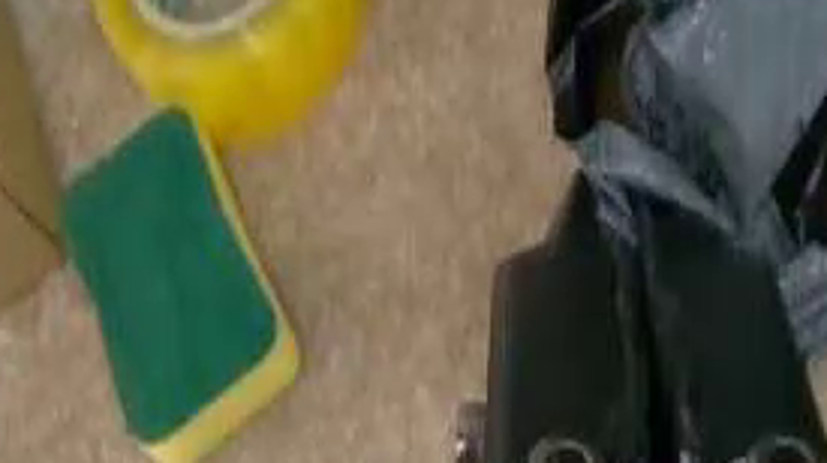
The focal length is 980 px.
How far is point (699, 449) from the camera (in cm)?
9.7
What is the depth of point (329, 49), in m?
0.452
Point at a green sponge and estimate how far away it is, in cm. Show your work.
Pixel: (196, 335)
Edge pixels: (100, 322), (255, 256)
Size in pixels = sqrt((255 - 100)^2 + (322 - 256)^2) = 168 px
Actual size ≈ 6.8 cm
Distance from the camera = focal length * actual size / size in pixels = 980 * 6.8 / 168 = 39.7 cm
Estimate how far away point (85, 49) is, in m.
0.490
